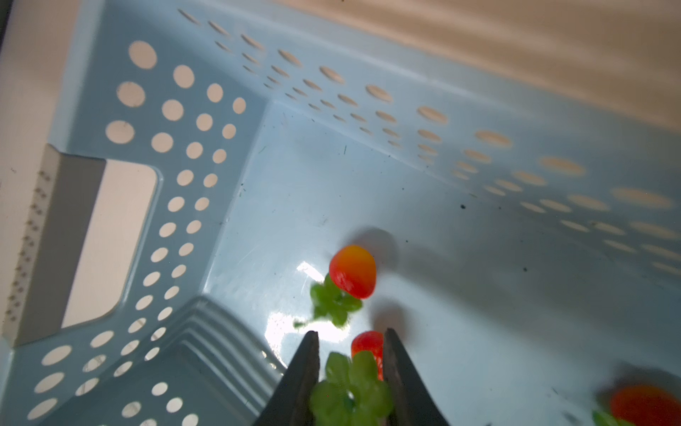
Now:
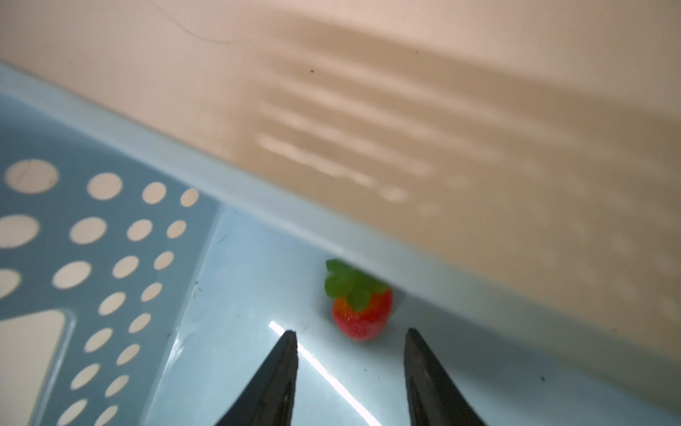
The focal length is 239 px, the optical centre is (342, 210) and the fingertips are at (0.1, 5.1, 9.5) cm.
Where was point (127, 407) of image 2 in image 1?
[191, 271]
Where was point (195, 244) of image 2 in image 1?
[242, 149]
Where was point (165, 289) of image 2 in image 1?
[219, 182]
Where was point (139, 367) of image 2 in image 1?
[200, 242]
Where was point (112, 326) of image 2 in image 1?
[184, 197]
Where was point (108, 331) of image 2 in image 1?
[182, 200]
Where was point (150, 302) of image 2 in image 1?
[209, 189]
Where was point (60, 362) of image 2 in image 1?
[153, 211]
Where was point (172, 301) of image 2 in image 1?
[223, 195]
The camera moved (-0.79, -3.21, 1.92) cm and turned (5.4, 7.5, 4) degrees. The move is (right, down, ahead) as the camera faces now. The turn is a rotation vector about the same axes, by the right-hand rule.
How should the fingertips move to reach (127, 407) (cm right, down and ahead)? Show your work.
Same point in image 1: (191, 271)
Lens distortion: small, but non-square pixels can throw off triangulation
Estimated depth ~ 11.7 cm
Right of the camera ~ -10.5 cm
Down from the camera ~ 9.0 cm
Offset = (right, down, depth) - fingertips = (-10.5, 9.0, 11.7) - (0.1, 5.1, 9.5) = (-10.6, 3.9, 2.2) cm
Between the fingers? no
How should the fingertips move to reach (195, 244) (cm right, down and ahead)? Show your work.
Same point in image 1: (242, 149)
Lens distortion: small, but non-square pixels can throw off triangulation
Estimated depth ~ 12.2 cm
Right of the camera = (x - centre x) * depth / focal length = (195 - 342) * 12.2 / 239 = -7.5 cm
Down from the camera = (y - centre y) * depth / focal length = (244 - 210) * 12.2 / 239 = 1.7 cm
Offset = (right, down, depth) - fingertips = (-7.5, 1.7, 12.2) - (0.1, 5.1, 9.5) = (-7.6, -3.4, 2.7) cm
Between the fingers? no
